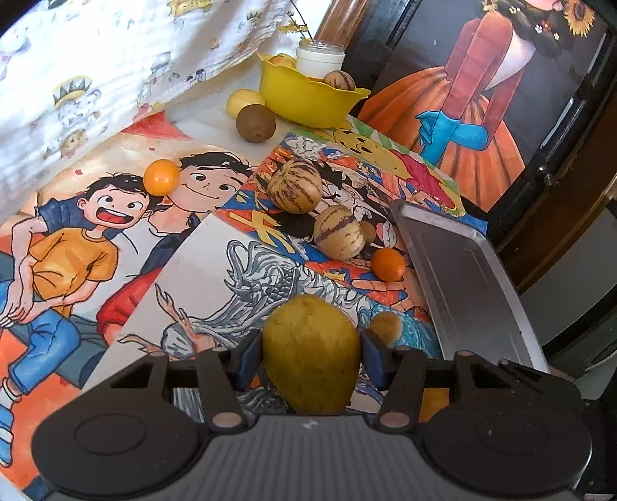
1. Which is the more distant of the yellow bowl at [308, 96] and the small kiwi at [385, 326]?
The yellow bowl.
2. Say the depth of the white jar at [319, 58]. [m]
0.373 m.
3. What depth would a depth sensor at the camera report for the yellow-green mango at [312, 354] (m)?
0.124 m.
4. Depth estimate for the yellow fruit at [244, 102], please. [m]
0.363 m.
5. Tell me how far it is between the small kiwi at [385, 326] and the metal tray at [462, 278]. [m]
0.197 m.
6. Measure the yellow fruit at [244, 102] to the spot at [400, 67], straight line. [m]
0.578 m.
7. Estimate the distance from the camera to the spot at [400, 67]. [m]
0.657 m.
